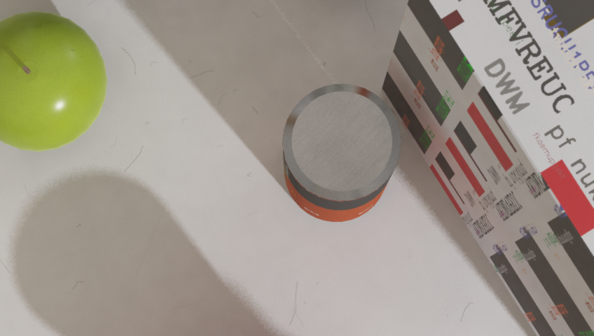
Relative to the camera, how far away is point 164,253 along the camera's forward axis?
1020mm

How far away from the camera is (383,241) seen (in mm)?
1020

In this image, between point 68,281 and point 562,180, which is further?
point 68,281

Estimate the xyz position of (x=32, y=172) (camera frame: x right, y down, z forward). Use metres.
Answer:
(-0.136, 0.002, 1.024)

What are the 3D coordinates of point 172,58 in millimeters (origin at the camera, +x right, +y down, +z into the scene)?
(-64, -57, 1030)

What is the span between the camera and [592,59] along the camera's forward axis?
28.95 inches

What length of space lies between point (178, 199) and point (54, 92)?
0.096 meters

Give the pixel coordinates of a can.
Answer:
(340,151)

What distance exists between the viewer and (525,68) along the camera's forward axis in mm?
735

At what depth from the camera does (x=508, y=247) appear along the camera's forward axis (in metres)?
0.922

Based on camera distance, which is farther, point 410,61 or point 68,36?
point 68,36

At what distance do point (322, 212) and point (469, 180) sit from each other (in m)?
0.090

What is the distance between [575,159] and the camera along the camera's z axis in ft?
2.400

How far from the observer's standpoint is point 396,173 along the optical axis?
40.31 inches

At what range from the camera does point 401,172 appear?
3.359ft

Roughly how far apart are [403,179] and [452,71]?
0.250 metres

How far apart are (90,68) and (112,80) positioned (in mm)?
52

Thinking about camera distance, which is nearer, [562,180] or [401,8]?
[562,180]
